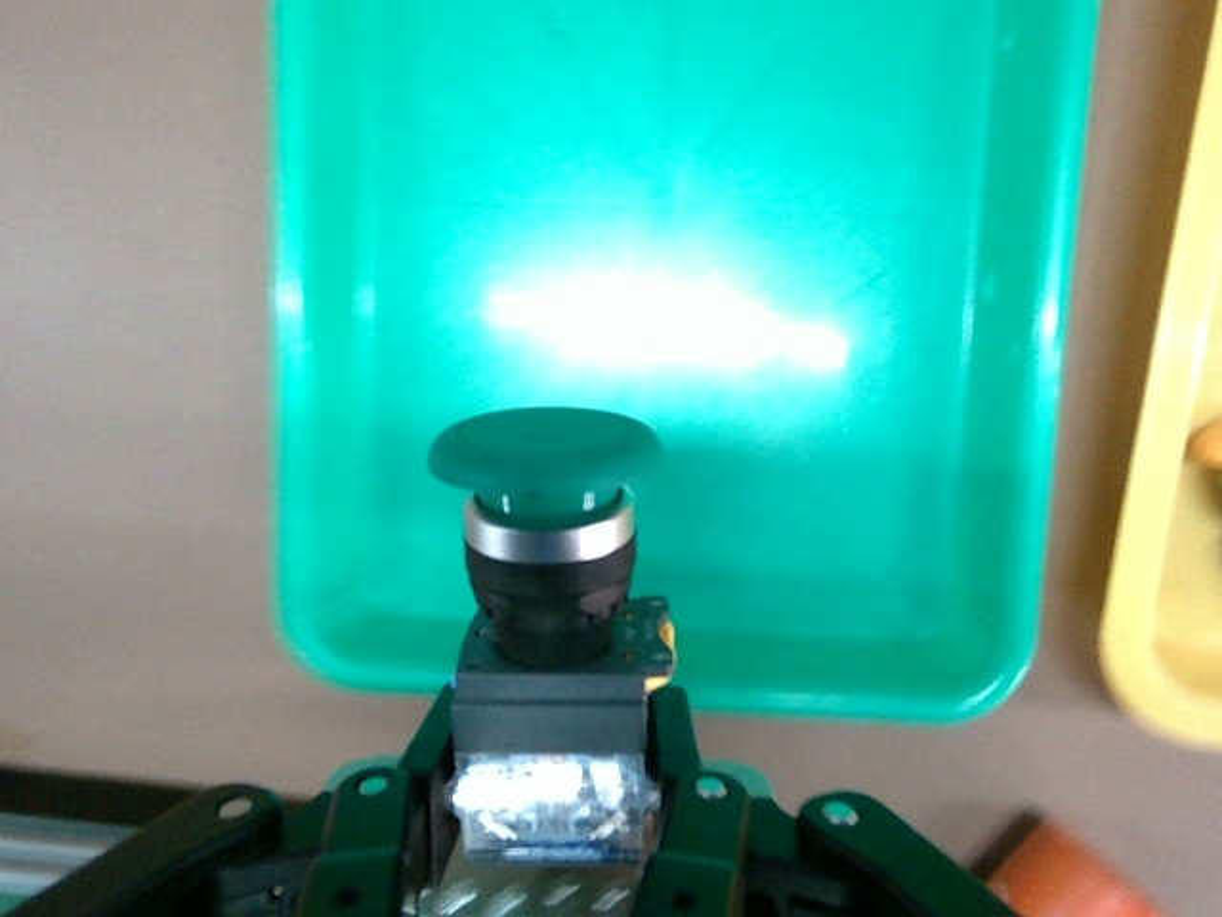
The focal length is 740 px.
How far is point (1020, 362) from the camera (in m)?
0.23
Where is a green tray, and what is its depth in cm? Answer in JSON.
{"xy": [757, 228], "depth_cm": 25.1}
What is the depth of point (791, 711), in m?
0.24
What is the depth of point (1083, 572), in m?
0.26
